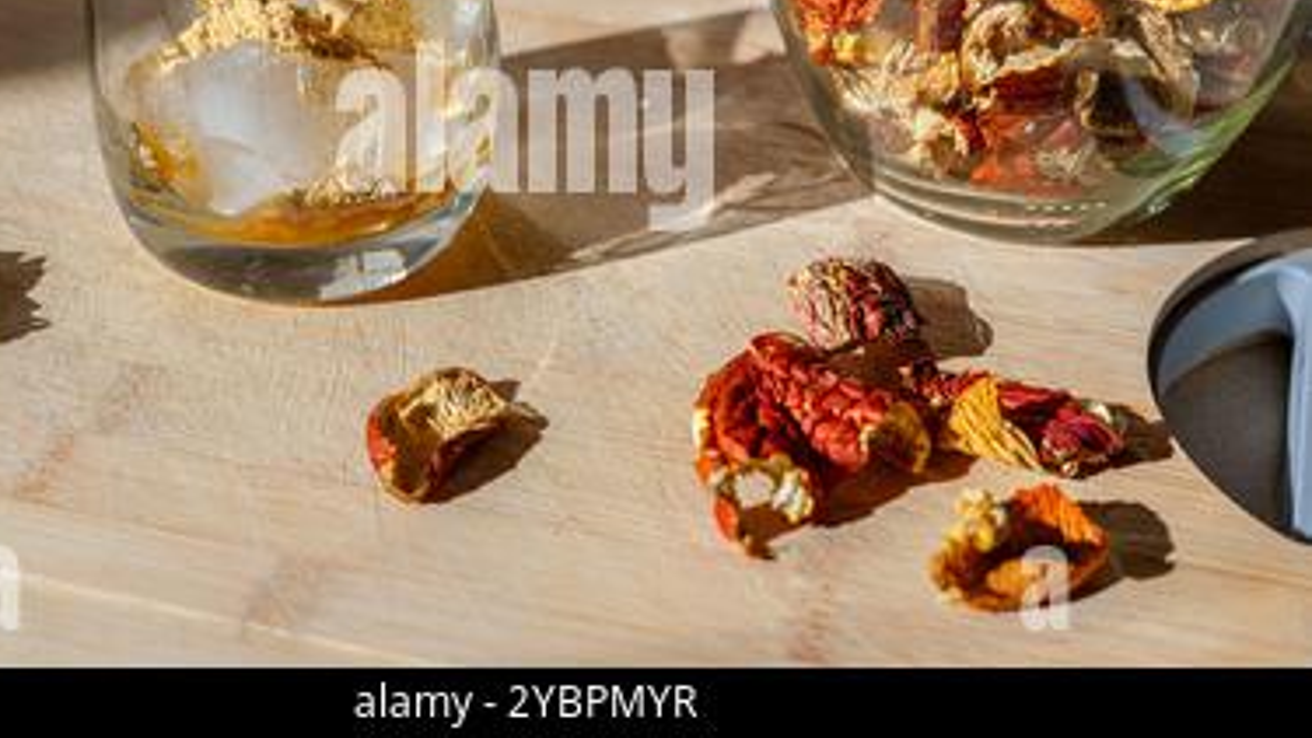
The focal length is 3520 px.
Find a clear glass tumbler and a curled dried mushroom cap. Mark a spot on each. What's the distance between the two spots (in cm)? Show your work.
Clear glass tumbler: at (295, 29), depth ≈ 69.1 cm
Curled dried mushroom cap: at (435, 428), depth ≈ 66.7 cm
Difference across the image ≈ 8.2 cm
Depth difference = 69.1 - 66.7 = 2.4 cm
Straight-line distance = √(difference across the image² + depth difference²) = √(8.2² + 2.4²) = 8.5 cm
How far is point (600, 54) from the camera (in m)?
0.795
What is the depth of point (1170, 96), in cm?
70.0
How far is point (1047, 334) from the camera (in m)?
0.707
